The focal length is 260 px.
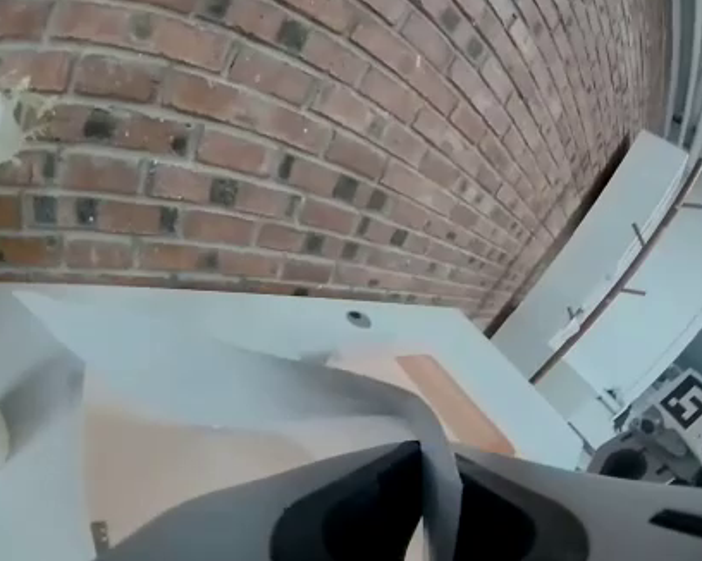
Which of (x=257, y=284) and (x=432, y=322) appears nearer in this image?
(x=257, y=284)

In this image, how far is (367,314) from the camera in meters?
0.599

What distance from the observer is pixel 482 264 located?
2.798 ft

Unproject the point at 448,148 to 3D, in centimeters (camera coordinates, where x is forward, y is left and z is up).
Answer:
(50.8, -19.4, 28.8)

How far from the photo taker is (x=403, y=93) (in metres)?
0.404

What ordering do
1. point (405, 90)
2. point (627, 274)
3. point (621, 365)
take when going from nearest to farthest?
1. point (405, 90)
2. point (627, 274)
3. point (621, 365)

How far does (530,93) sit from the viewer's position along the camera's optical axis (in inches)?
18.96

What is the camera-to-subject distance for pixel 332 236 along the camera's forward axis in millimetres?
526

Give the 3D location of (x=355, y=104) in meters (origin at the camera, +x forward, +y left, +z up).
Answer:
(0.389, 0.005, 0.282)

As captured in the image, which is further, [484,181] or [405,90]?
[484,181]

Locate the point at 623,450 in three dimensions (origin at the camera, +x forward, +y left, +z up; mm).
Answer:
(144, -284, -180)

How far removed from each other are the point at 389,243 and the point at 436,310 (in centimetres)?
30.3

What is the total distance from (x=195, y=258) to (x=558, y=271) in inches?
53.78

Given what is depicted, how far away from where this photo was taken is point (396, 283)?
69.7 cm

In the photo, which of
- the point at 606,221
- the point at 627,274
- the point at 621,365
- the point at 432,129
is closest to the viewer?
the point at 432,129

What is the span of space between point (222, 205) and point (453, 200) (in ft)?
1.637

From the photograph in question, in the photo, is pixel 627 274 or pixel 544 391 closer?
pixel 627 274

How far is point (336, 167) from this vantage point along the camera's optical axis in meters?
0.445

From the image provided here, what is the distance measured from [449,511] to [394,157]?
1.712ft

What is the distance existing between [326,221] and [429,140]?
0.259m

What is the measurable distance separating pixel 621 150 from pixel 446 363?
146.6cm

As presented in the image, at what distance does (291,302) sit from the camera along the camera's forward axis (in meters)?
0.527

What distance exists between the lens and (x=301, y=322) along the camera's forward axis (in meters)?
0.485
